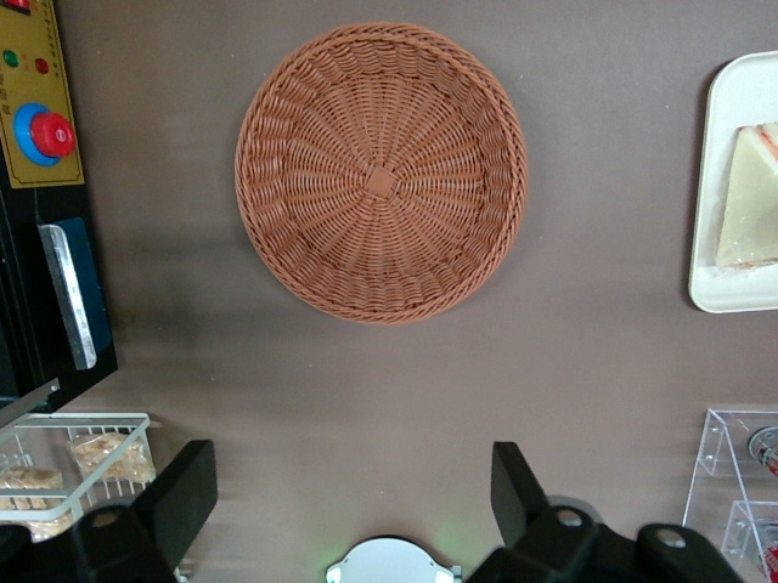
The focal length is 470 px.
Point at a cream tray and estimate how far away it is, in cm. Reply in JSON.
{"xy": [721, 287], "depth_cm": 52.6}
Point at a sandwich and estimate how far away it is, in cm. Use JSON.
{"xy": [749, 202], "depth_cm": 47.8}
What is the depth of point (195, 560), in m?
0.728
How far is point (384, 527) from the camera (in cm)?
67.9
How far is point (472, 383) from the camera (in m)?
0.592
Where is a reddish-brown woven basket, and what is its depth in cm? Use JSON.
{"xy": [381, 184], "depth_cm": 50.7}
